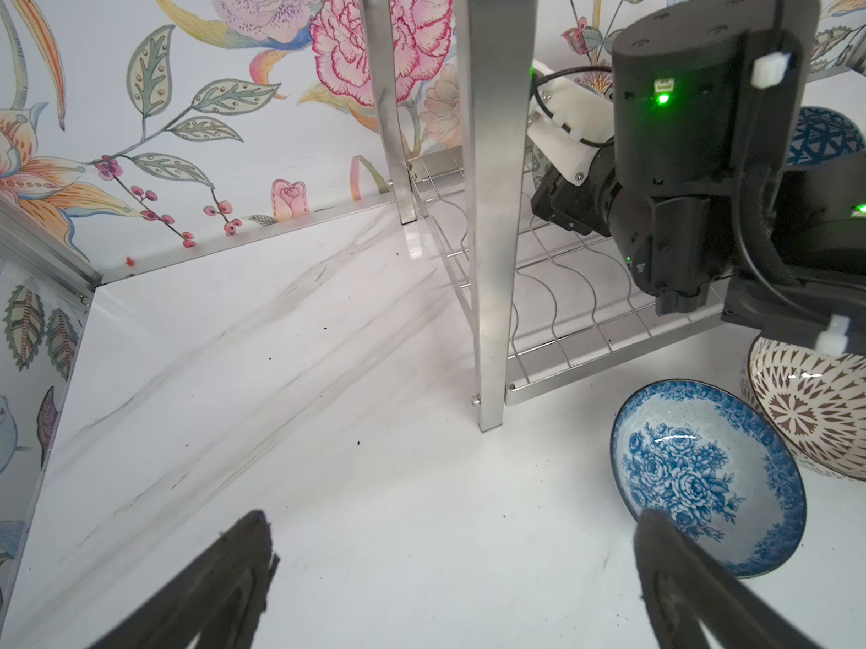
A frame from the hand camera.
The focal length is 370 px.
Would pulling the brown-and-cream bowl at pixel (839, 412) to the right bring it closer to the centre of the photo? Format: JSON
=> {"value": "no"}
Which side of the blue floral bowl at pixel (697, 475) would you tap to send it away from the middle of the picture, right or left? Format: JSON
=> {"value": "left"}
